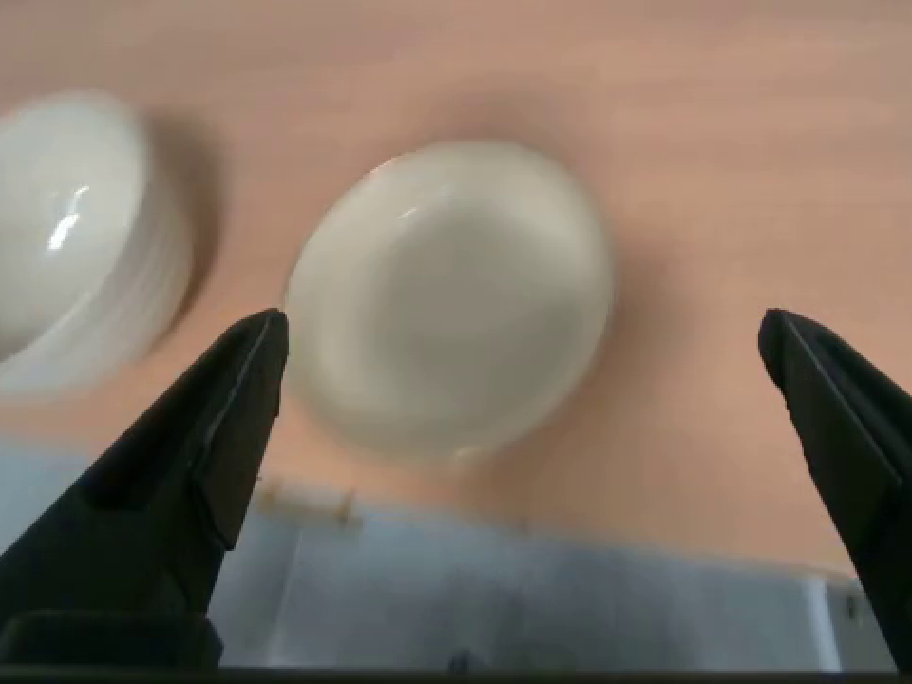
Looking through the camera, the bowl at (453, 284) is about 27.5 centimetres away.
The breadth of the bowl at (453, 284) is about 14.3 centimetres.
